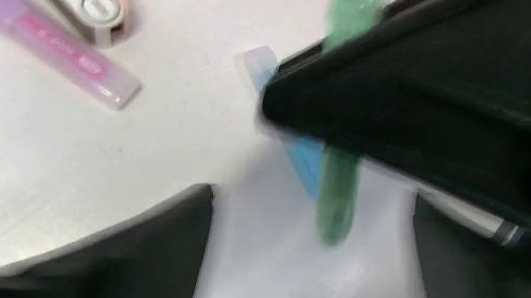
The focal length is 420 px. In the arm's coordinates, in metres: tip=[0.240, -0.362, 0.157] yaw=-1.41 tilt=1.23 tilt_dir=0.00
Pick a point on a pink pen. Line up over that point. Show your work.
Pink pen: pixel (12, 15)
Going straight down, the gripper lands at: (309, 198)
Error right in the picture ≈ -0.136 m
Error up in the picture ≈ 0.115 m
Picture right, in the arm's axes = (cos(yaw), sin(yaw)) = (cos(-1.41), sin(-1.41)) = (0.160, -0.987)
Picture up, in the arm's axes = (-sin(yaw), cos(yaw)) = (0.987, 0.160)
Move = error right · picture right + error up · picture up = -0.136 · (0.160, -0.987) + 0.115 · (0.987, 0.160) = (0.092, 0.153) m
Target = tip + move = (0.240, -0.362) + (0.092, 0.153) = (0.332, -0.209) m
Length of the move = √(0.092² + 0.153²) = 0.179 m
Lined up already (within 0.02 m)? 0.179 ≥ 0.02, so no
